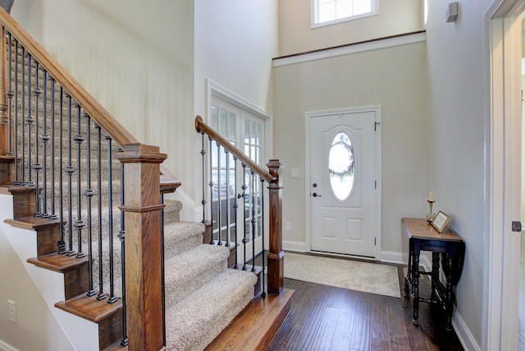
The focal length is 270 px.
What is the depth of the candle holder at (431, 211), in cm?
274.2
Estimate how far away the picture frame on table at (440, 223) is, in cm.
235.7
